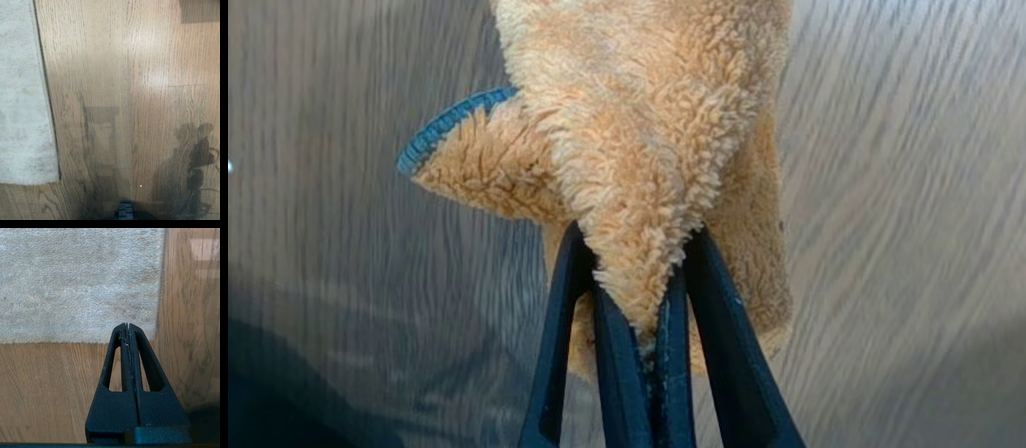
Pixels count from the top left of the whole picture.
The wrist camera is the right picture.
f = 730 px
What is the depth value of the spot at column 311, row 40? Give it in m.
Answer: ~0.409 m
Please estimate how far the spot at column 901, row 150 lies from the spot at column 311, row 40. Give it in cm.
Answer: ~34.3 cm
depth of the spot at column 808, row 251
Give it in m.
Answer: ~0.451 m
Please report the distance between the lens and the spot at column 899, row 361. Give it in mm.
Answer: ~482 mm
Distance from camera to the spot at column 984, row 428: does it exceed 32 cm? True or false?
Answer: true
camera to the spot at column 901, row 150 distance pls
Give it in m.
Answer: ~0.422 m
